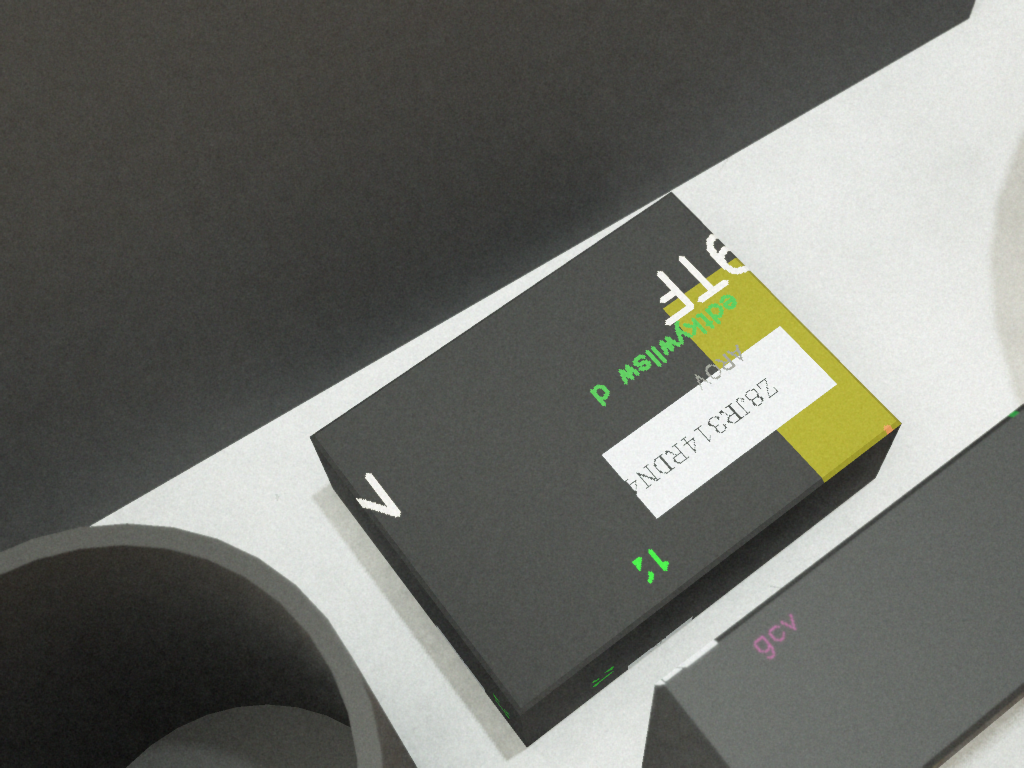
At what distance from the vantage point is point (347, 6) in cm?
20.4

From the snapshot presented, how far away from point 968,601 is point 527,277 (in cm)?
14.6

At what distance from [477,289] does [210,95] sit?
10.1 centimetres

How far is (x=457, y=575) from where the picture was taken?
9.49 inches

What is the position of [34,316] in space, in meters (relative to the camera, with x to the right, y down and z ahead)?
(-0.076, -0.011, 0.218)

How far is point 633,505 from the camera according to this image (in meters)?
0.245

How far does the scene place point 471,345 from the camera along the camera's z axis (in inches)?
10.29

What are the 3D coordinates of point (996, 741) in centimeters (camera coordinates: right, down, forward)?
(8.9, 6.5, 25.0)

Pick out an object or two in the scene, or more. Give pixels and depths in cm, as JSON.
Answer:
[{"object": "box", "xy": [603, 460], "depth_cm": 24.9}]

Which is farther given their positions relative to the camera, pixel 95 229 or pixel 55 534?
pixel 95 229

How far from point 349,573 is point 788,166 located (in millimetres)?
133

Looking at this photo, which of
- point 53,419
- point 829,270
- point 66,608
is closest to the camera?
point 66,608

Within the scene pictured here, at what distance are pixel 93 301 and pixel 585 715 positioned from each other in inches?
4.57

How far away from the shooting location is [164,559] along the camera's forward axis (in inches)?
7.16

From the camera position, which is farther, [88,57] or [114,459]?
[114,459]

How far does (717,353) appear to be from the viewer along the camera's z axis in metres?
0.258

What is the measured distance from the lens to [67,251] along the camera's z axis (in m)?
0.211

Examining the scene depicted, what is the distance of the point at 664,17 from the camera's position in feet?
0.829
